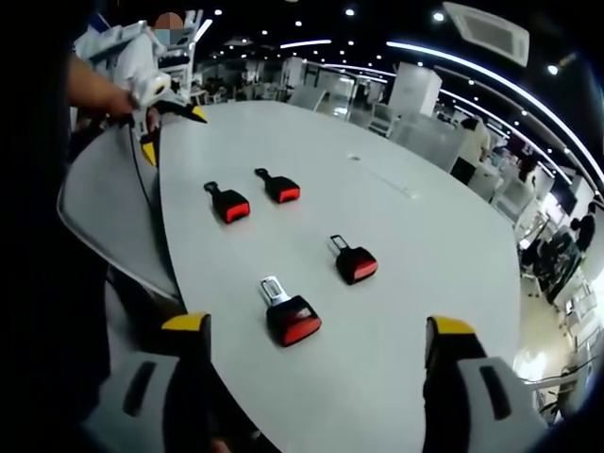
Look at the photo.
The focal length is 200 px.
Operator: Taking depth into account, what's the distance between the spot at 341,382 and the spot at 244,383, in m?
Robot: 0.103 meters
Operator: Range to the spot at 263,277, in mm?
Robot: 258 millimeters
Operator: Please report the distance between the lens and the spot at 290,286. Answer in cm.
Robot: 25.6 centimeters
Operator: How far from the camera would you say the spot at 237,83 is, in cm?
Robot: 421.4 centimeters
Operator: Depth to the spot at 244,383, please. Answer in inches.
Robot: 6.1 inches
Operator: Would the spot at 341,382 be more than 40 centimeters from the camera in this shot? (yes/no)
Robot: No
